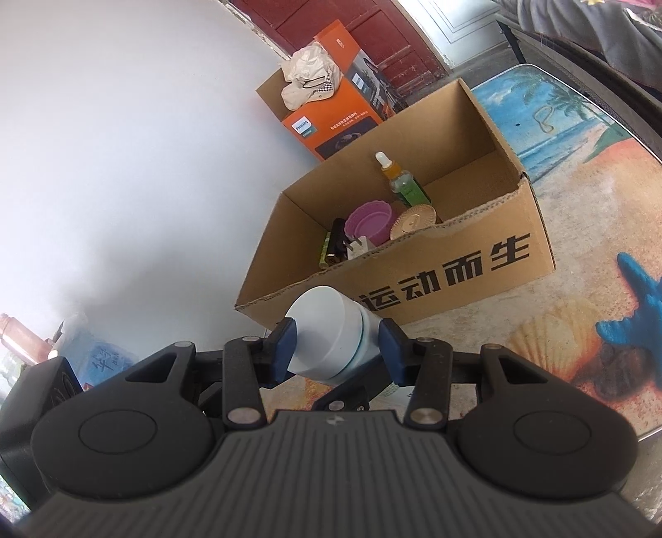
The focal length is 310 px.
For the log: distance between the cardboard box @ (439, 273) and the worktop @ (579, 290)? Roughly is fine.
5 in
How far away does the worktop @ (579, 290) sit from the point where this was shot? Roughly is fine.
7 in
Between the point at (389, 353) and the point at (270, 404), what's the distance? Roughly is fine.
12 in
Tell me the distance from the viewpoint to the cardboard box @ (439, 273). Roughly is fine.
9 in
the depth at the point at (270, 404)? Roughly is fine.
14 in
What's the range from the camera to the point at (454, 18)? Roughly is fine.
54 in
I want the one farther from the camera, the point at (253, 392) or the point at (335, 46).
the point at (335, 46)
